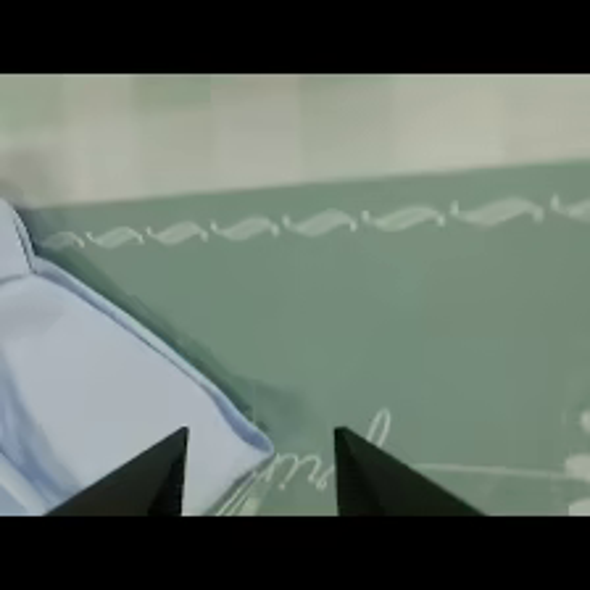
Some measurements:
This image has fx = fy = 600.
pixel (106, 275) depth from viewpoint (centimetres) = 31.4
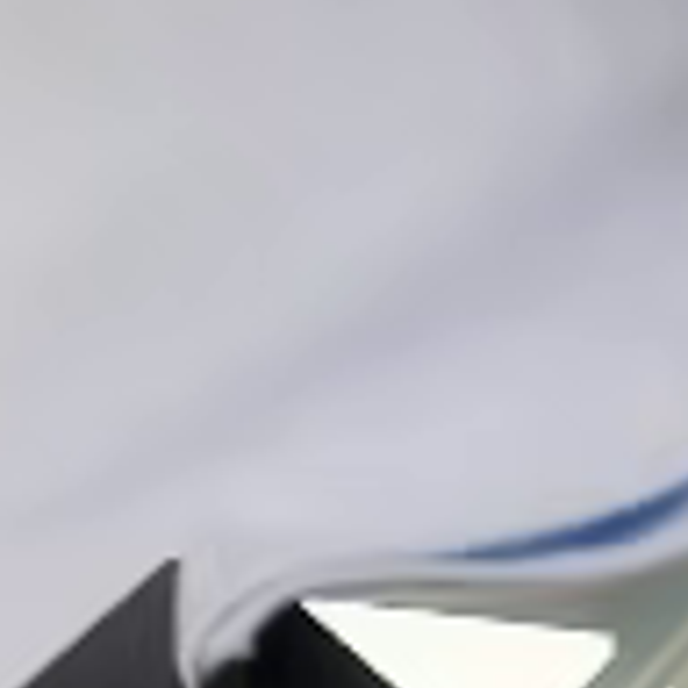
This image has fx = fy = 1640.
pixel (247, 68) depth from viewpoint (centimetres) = 21.3
